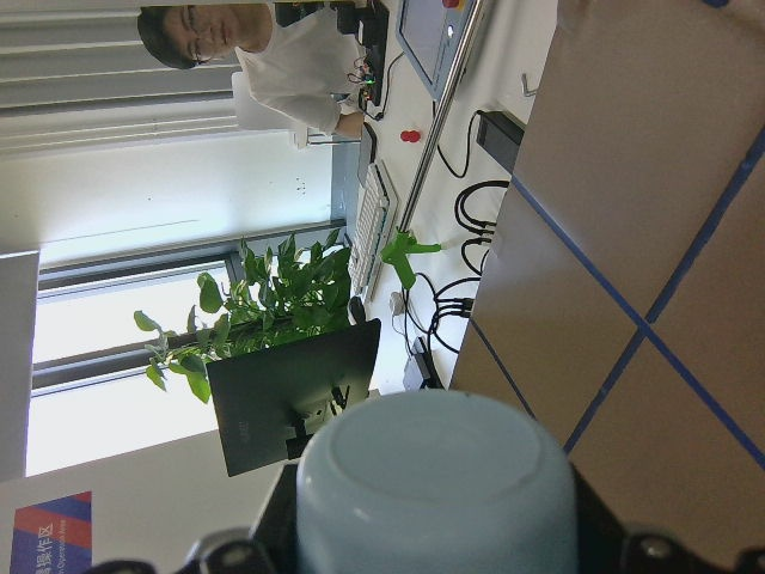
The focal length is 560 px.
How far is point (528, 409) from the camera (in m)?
0.706
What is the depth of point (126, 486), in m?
2.389
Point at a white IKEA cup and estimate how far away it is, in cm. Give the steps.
Position in the image: (426, 481)
Edge pixels: (298, 482), (573, 482)
Size in pixels = 573 - 298 = 275 px
Physical size ≈ 5.4 cm
Distance from the camera = focal length × physical size / size in pixels = 560 × 5.4 / 275 = 11.0 cm
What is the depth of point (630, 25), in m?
0.444
